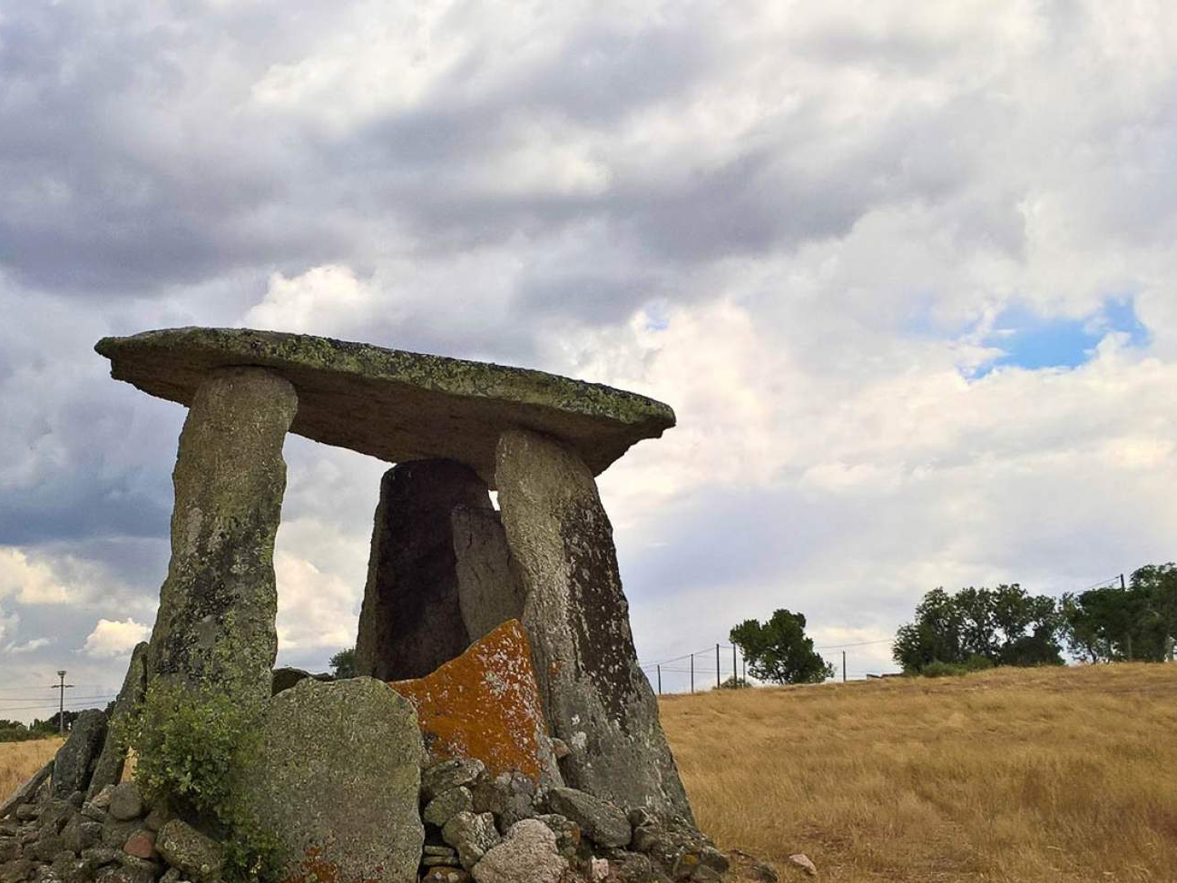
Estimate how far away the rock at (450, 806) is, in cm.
852.3
